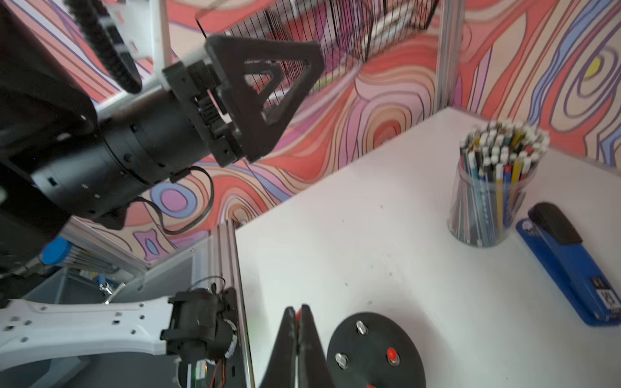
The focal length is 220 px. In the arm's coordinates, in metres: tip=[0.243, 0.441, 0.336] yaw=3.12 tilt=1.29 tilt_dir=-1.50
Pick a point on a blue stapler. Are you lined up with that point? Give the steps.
Blue stapler: pixel (548, 233)
Spot straight below the gripper: below the image
Error right in the image ≈ 0.298 m
Error up in the image ≈ 0.162 m
Image right, in the arm's axes = (cos(yaw), sin(yaw)) = (cos(3.12), sin(3.12)) = (-1.000, 0.022)
Image up, in the arm's axes = (-sin(yaw), cos(yaw)) = (-0.022, -1.000)
Move = error right × image right + error up × image up = 0.298 × (-1.000, 0.022) + 0.162 × (-0.022, -1.000) = (-0.302, -0.155) m
New position = tip + move = (0.243, 0.441) + (-0.302, -0.155) = (-0.059, 0.286) m
Distance to move = √((-0.302)² + (-0.155)²) = 0.339 m
Lined up (within 0.02 m)? 0.339 ≥ 0.02, so no
